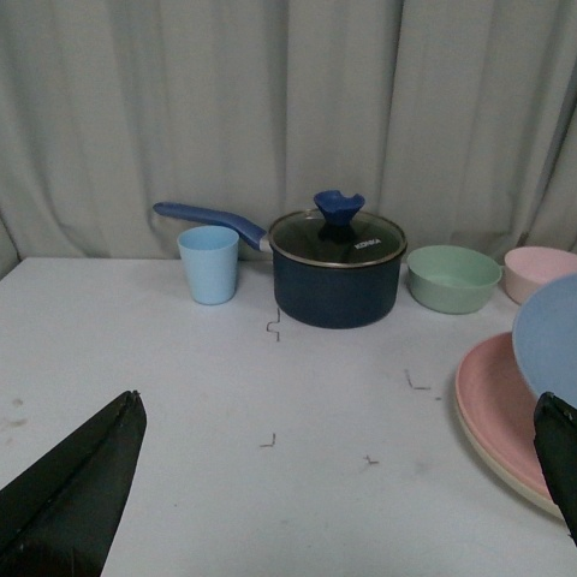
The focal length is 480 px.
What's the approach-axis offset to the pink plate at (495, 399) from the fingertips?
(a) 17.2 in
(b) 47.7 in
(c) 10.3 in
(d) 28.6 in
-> c
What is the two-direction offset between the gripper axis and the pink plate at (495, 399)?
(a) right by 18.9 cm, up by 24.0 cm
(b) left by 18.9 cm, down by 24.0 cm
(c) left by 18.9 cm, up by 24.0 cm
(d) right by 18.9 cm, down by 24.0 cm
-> d
